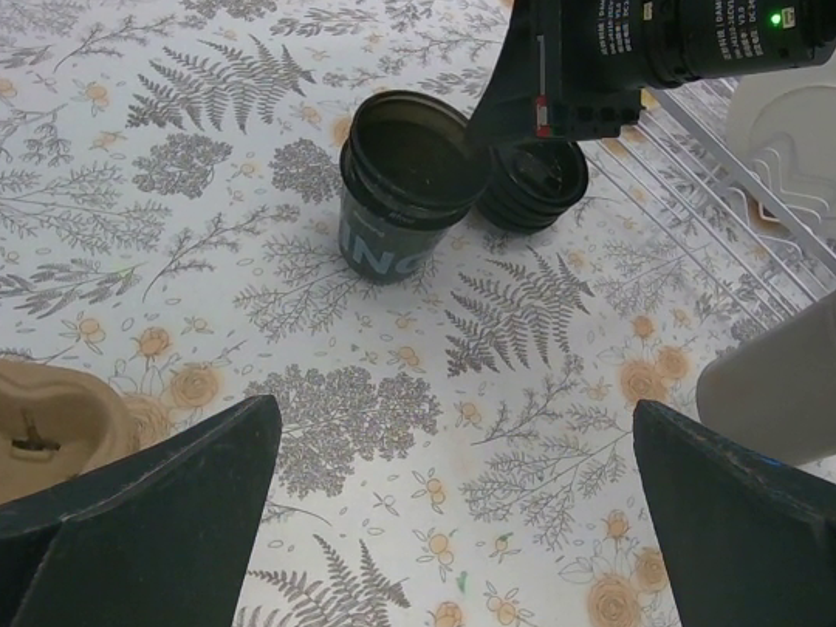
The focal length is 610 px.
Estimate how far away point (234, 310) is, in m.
0.41
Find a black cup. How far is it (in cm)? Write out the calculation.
Position in the image: (412, 175)
Opposite edges: (347, 259), (448, 107)
Size in the image = sqrt((448 - 347)^2 + (259 - 107)^2) = 182 px
Actual size ≈ 12.6 cm
Distance from the camera = focal length * actual size / size in the image = 610 * 12.6 / 182 = 42.2 cm
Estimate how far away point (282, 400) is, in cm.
39.4
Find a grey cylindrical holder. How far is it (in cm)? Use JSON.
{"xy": [804, 395], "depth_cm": 41.2}
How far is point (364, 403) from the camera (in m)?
0.41
